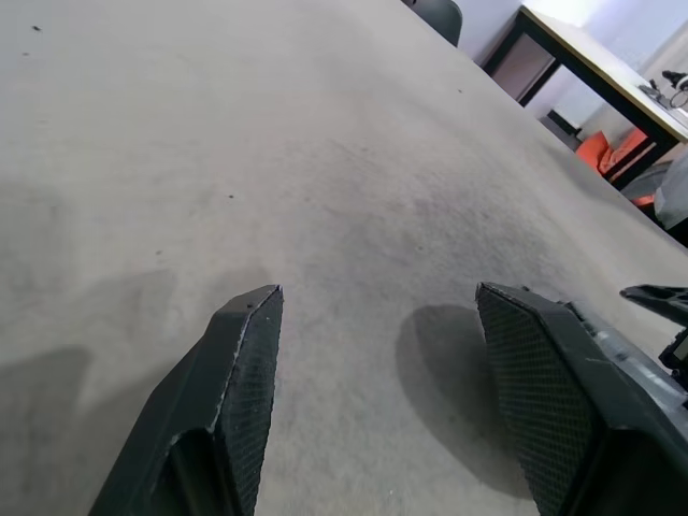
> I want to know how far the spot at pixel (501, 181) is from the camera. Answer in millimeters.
About 354 millimeters
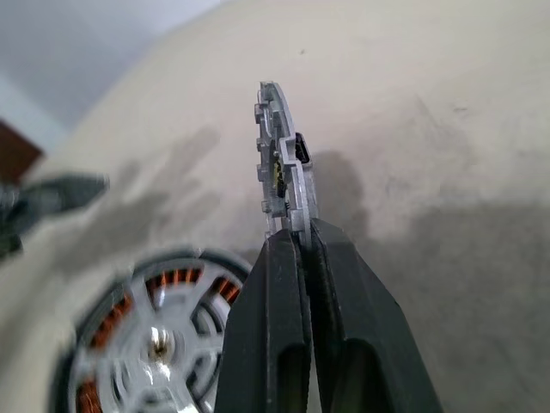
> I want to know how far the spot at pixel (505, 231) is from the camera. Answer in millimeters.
About 121 millimeters
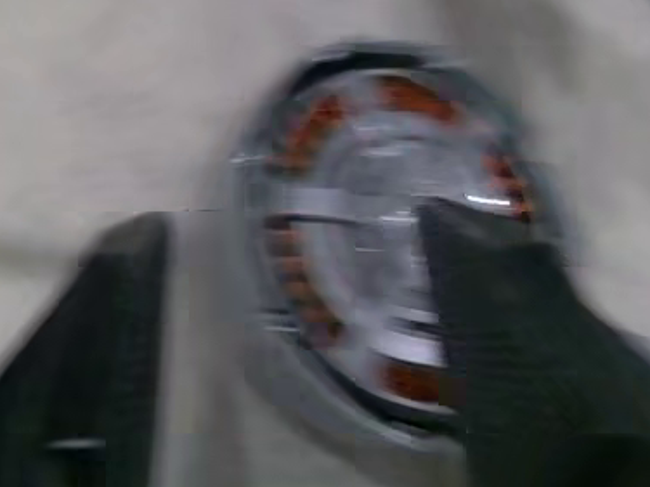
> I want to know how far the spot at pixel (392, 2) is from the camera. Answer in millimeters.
About 183 millimeters
